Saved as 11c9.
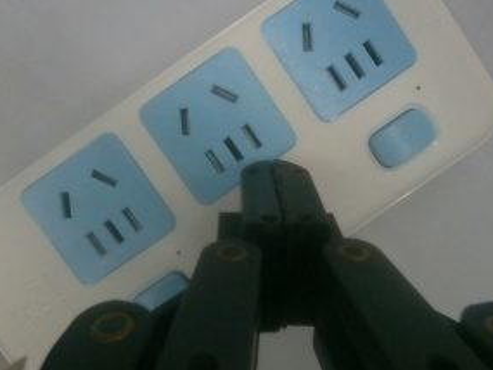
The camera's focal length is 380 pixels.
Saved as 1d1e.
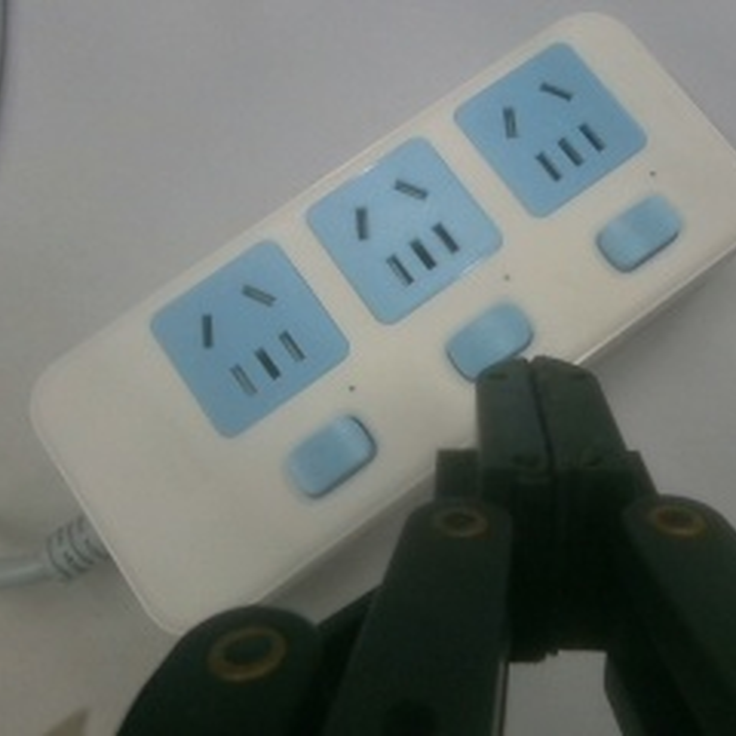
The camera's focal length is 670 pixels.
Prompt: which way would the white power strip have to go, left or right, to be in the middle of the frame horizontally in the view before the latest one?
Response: left

